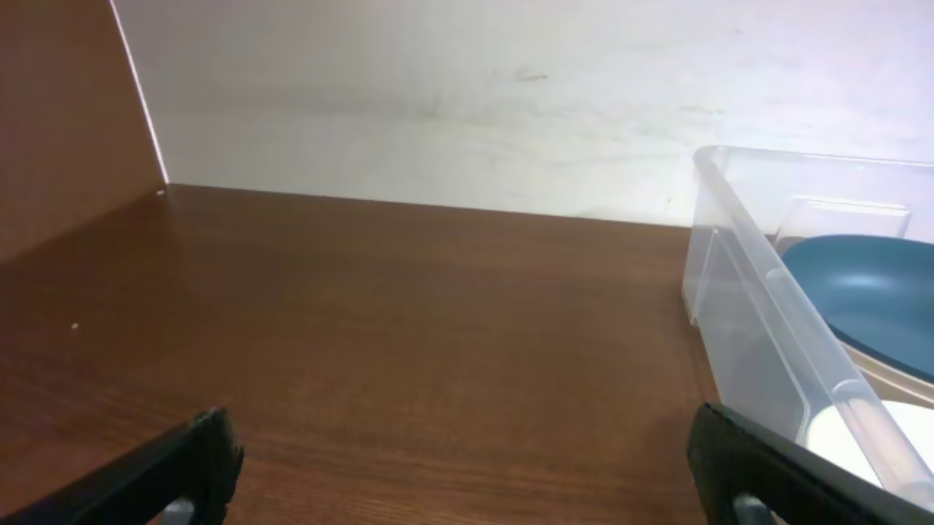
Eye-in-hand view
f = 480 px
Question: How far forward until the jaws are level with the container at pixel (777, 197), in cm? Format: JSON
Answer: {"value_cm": 33.8}

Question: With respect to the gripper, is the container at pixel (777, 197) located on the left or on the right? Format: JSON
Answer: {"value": "right"}

